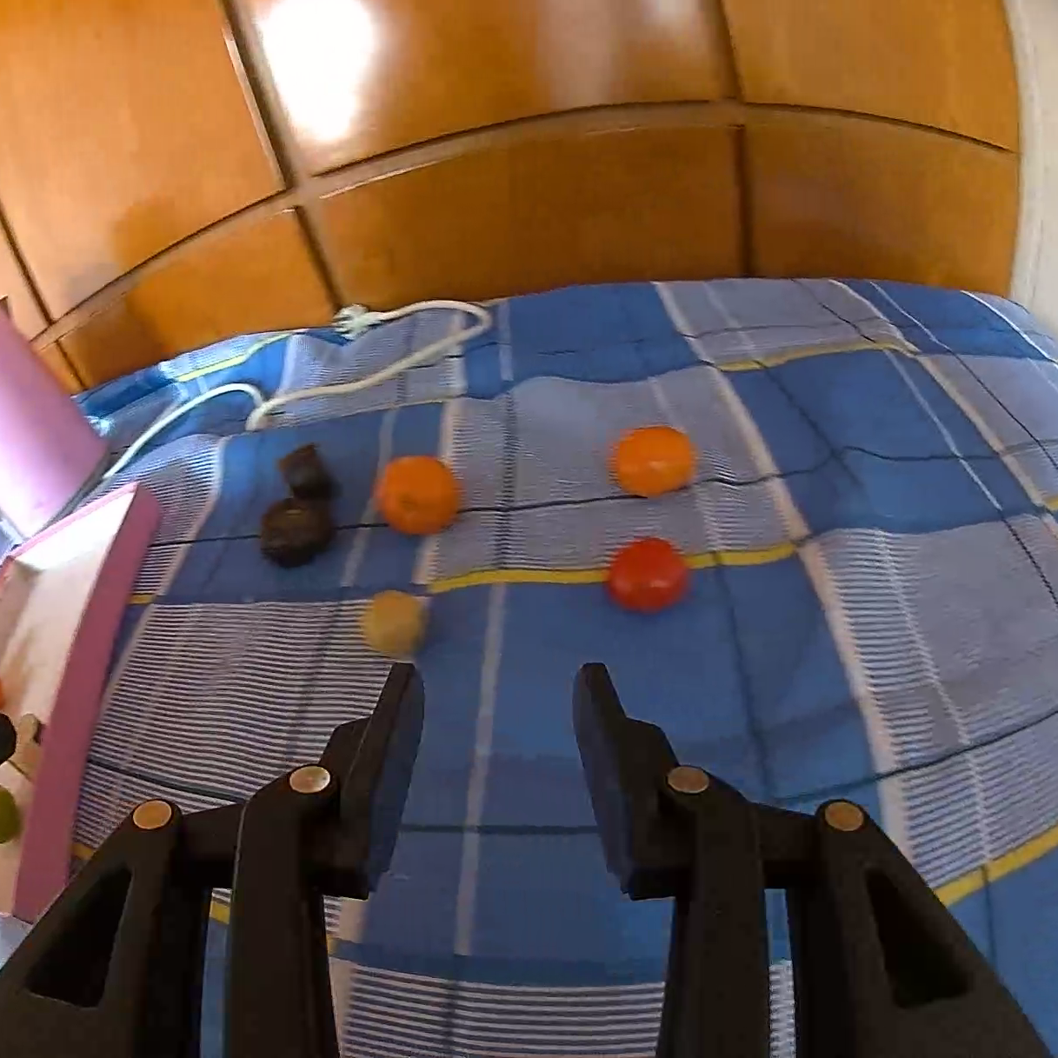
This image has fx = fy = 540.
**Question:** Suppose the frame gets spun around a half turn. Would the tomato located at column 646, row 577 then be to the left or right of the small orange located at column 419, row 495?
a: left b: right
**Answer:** a

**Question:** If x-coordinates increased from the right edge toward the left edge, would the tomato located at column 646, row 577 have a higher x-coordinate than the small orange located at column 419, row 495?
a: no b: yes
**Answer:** a

